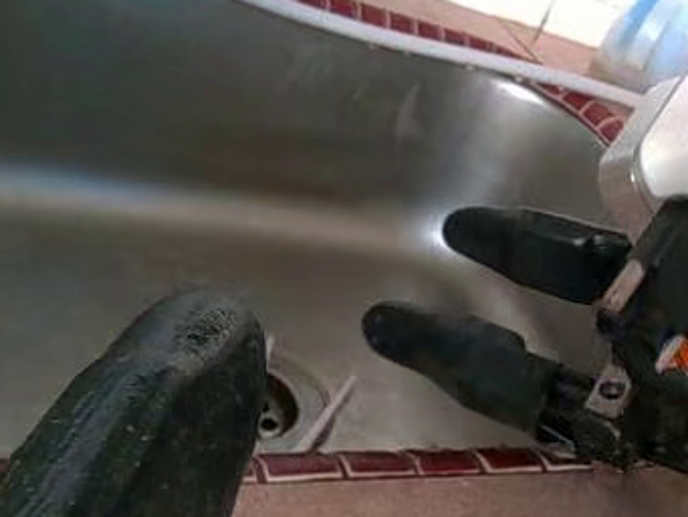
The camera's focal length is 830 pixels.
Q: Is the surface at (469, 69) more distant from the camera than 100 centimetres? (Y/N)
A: N
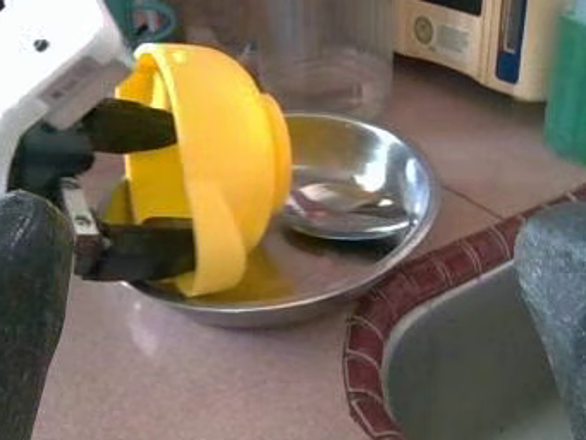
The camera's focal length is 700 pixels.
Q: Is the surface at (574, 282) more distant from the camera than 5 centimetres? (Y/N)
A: Y
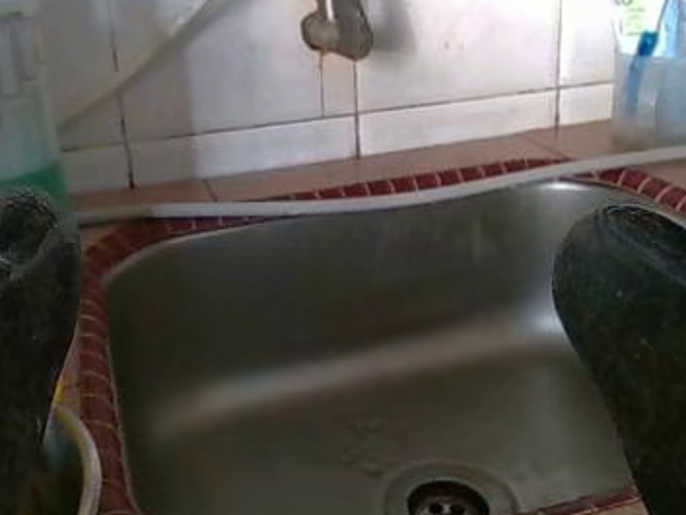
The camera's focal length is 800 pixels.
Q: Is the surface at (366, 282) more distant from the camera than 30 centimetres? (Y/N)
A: Y
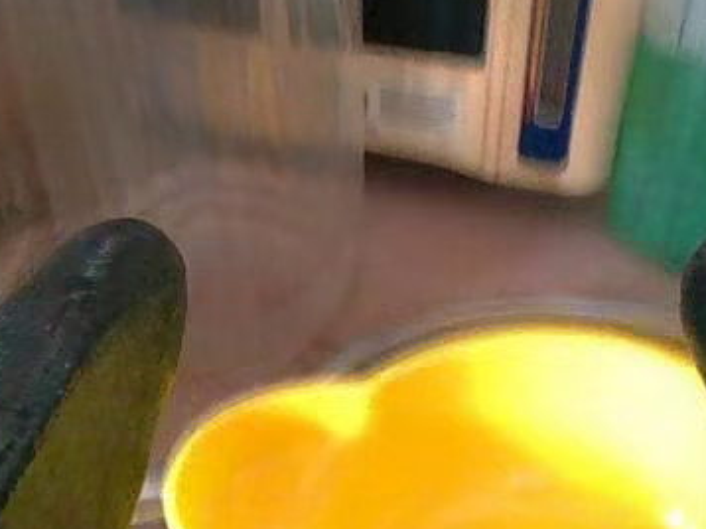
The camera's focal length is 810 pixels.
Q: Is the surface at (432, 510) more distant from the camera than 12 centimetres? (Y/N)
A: Y
